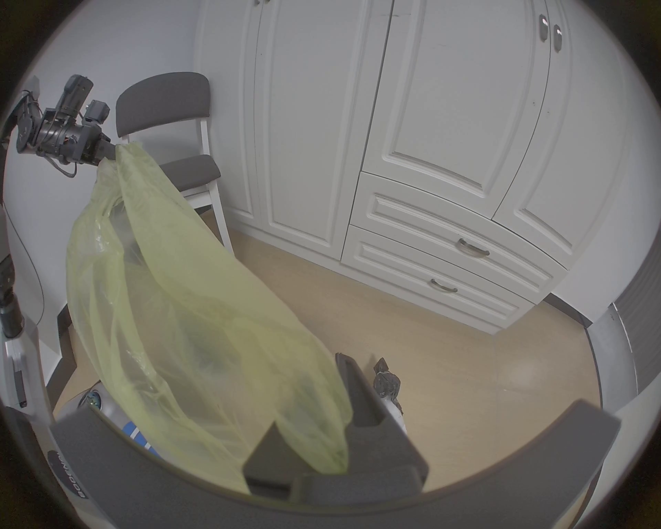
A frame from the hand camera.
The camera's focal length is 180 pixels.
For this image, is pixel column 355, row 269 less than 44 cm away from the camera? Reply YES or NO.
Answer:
NO
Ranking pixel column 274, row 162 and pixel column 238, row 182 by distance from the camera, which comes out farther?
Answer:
Pixel column 238, row 182, I'd say.
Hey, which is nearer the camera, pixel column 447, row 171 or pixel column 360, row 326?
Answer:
I'd say pixel column 447, row 171.
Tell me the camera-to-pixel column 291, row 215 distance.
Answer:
68.3 cm from the camera.
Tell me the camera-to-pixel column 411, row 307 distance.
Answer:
Roughly 70.1 cm.
